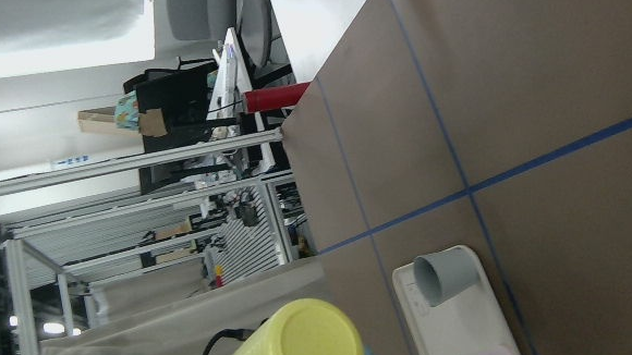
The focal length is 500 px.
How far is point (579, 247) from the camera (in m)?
0.61
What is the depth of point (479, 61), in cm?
70.7
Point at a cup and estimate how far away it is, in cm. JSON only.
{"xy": [446, 272], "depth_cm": 75.8}
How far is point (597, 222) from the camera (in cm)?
57.7
